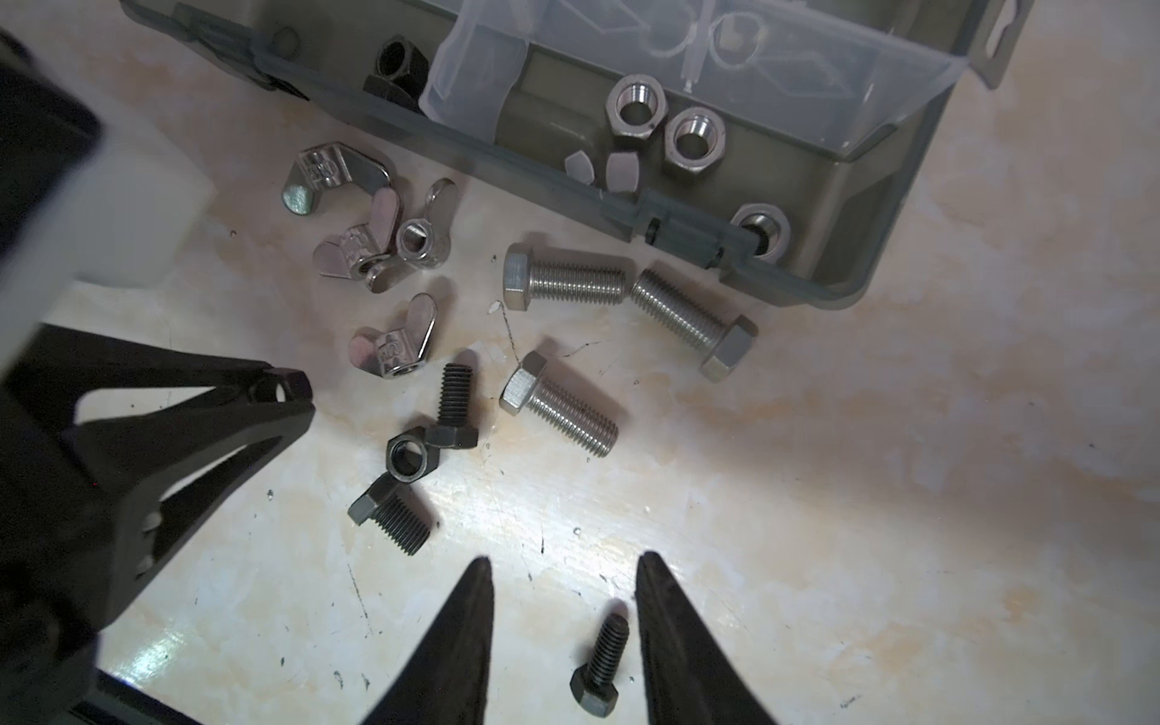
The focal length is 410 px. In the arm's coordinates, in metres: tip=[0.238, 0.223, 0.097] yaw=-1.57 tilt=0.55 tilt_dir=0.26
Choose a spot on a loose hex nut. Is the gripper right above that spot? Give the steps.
Loose hex nut: at (408, 457)
Going straight down, the gripper lands at: (601, 487)
Offset right in the picture ≈ -0.090 m
Offset up in the picture ≈ 0.010 m
Picture right, in the arm's axes = (cos(yaw), sin(yaw)) = (cos(-1.57), sin(-1.57)) = (0.001, -1.000)
Picture up, in the arm's axes = (-sin(yaw), cos(yaw)) = (1.000, 0.001)
Move = offset right × picture right + offset up × picture up = -0.090 × (0.001, -1.000) + 0.010 × (1.000, 0.001) = (0.010, 0.090) m
Target = tip + move = (0.238, 0.223) + (0.010, 0.090) = (0.248, 0.313) m
Length of the move = √(0.010² + 0.090²) = 0.091 m
Lined up (within 0.02 m)? 0.091 ≥ 0.02, so no
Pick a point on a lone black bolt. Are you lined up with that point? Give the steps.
Lone black bolt: at (602, 665)
Going straight down, the gripper lands at: (601, 487)
Offset right in the picture ≈ 0.001 m
Offset up in the picture ≈ -0.066 m
Picture right, in the arm's axes = (cos(yaw), sin(yaw)) = (cos(-1.57), sin(-1.57)) = (0.001, -1.000)
Picture up, in the arm's axes = (-sin(yaw), cos(yaw)) = (1.000, 0.001)
Move = offset right × picture right + offset up × picture up = 0.001 × (0.001, -1.000) + (-0.066) × (1.000, 0.001) = (-0.066, -0.001) m
Target = tip + move = (0.238, 0.223) + (-0.066, -0.001) = (0.172, 0.222) m
Length of the move = √((-0.066)² + (-0.001)²) = 0.066 m
Lined up (within 0.02 m)? 0.066 ≥ 0.02, so no
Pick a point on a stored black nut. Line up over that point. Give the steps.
Stored black nut: at (396, 59)
Going straight down, the gripper lands at: (601, 487)
Offset right in the picture ≈ -0.093 m
Offset up in the picture ≈ 0.182 m
Picture right, in the arm's axes = (cos(yaw), sin(yaw)) = (cos(-1.57), sin(-1.57)) = (0.001, -1.000)
Picture up, in the arm's axes = (-sin(yaw), cos(yaw)) = (1.000, 0.001)
Move = offset right × picture right + offset up × picture up = -0.093 × (0.001, -1.000) + 0.182 × (1.000, 0.001) = (0.182, 0.093) m
Target = tip + move = (0.238, 0.223) + (0.182, 0.093) = (0.420, 0.316) m
Length of the move = √(0.182² + 0.093²) = 0.204 m
Lined up to begin with (within 0.02 m)? 0.204 ≥ 0.02, so no
